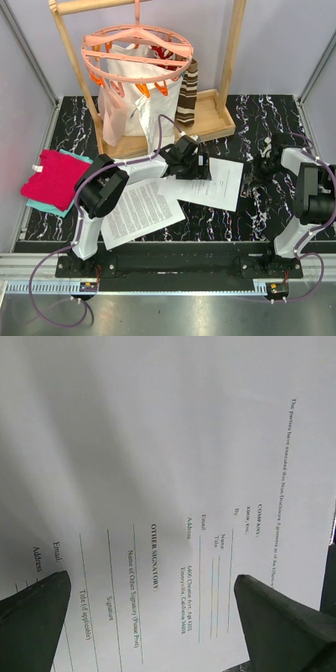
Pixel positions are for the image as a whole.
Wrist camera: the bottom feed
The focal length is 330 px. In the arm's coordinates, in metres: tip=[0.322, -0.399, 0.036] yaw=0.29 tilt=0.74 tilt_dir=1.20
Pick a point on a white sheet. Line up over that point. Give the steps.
White sheet: at (137, 462)
Where the gripper would land: (129, 566)
Error right in the picture ≈ 0.003 m
Error up in the picture ≈ 0.051 m
Picture right, in the arm's axes = (cos(yaw), sin(yaw)) = (cos(0.29), sin(0.29)) = (0.958, 0.286)
Picture up, in the arm's axes = (-sin(yaw), cos(yaw)) = (-0.286, 0.958)
Move = error right · picture right + error up · picture up = 0.003 · (0.958, 0.286) + 0.051 · (-0.286, 0.958) = (-0.012, 0.050) m
New position = tip + move = (0.322, -0.399) + (-0.012, 0.050) = (0.310, -0.349) m
Length of the move = √((-0.012)² + 0.050²) = 0.051 m
Lined up before moving (within 0.02 m)? 0.051 ≥ 0.02, so no
